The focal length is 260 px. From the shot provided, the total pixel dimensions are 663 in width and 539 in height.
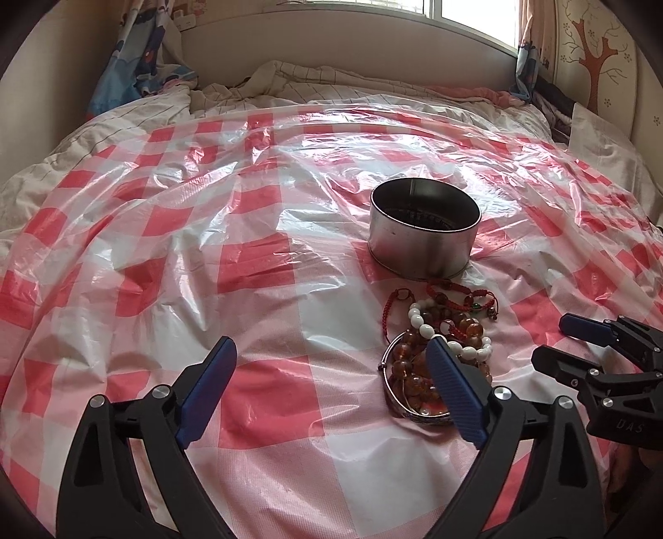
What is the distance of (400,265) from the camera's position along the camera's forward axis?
196mm

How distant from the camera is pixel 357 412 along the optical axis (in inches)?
4.63

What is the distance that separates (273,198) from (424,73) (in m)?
1.035

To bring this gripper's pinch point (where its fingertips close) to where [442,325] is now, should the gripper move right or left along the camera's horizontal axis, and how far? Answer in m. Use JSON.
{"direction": "right", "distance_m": 0.073}

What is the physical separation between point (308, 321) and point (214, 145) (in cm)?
41.3

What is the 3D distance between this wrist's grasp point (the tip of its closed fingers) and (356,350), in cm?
2.9

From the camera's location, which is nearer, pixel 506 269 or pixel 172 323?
pixel 172 323

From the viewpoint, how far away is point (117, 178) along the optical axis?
0.934 ft

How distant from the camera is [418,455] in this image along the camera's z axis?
0.321 feet

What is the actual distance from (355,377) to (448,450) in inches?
2.72

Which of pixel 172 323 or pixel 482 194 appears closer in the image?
pixel 172 323

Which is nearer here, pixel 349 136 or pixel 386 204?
pixel 386 204

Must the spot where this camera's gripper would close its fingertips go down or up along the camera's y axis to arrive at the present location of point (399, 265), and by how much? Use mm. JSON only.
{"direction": "up", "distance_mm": 38}

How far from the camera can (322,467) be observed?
0.305 ft

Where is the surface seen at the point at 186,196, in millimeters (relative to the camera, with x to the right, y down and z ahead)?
(-184, -95, 285)

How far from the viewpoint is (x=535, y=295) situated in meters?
0.172

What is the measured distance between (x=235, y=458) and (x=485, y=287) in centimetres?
21.3

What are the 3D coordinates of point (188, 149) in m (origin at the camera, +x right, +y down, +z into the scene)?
(-0.263, -0.226, 0.388)

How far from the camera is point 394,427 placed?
0.112 m

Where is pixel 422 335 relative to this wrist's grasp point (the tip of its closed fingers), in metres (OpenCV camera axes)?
(0.055, 0.003, 0.010)

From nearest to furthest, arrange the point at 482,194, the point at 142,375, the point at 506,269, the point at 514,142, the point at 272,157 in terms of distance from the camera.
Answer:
1. the point at 142,375
2. the point at 506,269
3. the point at 482,194
4. the point at 272,157
5. the point at 514,142

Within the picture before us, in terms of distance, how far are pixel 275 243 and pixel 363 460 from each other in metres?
0.167

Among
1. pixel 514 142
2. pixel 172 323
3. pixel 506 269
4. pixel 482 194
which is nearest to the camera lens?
pixel 172 323

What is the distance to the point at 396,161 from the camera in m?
0.352

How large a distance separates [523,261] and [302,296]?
210 mm

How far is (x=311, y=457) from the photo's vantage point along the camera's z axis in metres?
0.097

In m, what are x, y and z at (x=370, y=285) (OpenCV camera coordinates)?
(0.031, 0.011, 0.188)
